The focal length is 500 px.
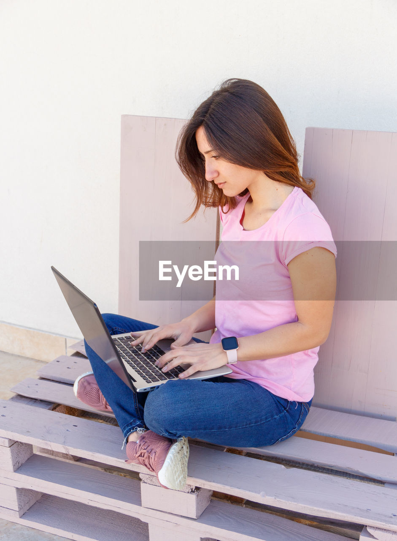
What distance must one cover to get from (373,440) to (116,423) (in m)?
1.03

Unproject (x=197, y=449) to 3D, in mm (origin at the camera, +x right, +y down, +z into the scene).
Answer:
(-4, 566, 1575)

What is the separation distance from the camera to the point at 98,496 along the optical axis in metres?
1.60

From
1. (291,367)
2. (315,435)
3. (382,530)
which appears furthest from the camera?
(315,435)

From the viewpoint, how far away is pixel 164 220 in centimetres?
207

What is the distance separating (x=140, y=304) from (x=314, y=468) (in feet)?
3.21

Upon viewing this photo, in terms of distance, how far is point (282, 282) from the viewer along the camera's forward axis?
1.52 metres

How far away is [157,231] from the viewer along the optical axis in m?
2.09

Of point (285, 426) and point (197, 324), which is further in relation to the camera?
point (197, 324)

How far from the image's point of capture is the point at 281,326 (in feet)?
4.91

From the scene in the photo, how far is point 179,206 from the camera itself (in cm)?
203

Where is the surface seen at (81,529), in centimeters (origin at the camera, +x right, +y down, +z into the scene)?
(-39, 87, 168)

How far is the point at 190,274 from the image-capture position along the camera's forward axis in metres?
2.09

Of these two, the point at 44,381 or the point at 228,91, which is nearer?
the point at 228,91

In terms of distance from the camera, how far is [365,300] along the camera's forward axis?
1745 millimetres

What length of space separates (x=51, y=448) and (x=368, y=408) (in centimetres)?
112

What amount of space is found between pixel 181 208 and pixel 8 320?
5.30 ft

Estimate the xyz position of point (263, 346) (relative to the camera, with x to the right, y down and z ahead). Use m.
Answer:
(0.19, 0.23, 1.49)

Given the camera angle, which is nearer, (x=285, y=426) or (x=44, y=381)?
(x=285, y=426)

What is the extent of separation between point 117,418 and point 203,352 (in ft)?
1.11

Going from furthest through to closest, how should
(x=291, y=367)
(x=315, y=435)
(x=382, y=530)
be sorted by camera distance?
1. (x=315, y=435)
2. (x=291, y=367)
3. (x=382, y=530)

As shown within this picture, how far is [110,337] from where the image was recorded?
1330mm

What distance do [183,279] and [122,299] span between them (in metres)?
0.32
